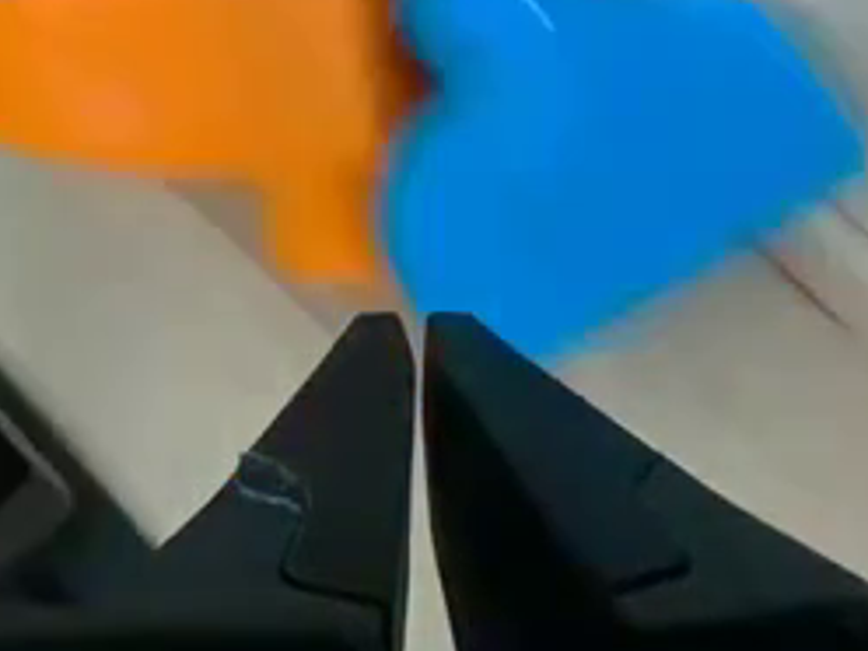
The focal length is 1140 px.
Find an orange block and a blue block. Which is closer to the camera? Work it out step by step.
Orange block: pixel (173, 50), depth ≈ 18.3 cm
Blue block: pixel (631, 131), depth ≈ 15.2 cm
Comparison: 15.2 < 18.3
Answer: blue block
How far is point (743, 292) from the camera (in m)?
0.179
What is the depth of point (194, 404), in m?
0.232
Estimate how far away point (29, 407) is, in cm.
25.2
